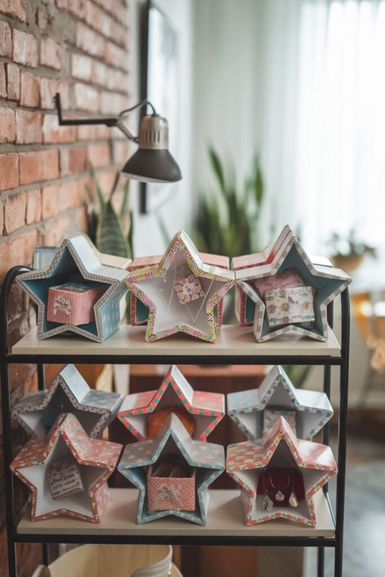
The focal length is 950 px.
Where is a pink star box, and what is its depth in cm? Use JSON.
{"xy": [82, 459], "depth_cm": 187.1}
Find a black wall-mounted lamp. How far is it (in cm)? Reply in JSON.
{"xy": [147, 142], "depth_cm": 207.0}
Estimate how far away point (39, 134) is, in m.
2.057
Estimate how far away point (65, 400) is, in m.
1.968
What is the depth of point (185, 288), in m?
1.825
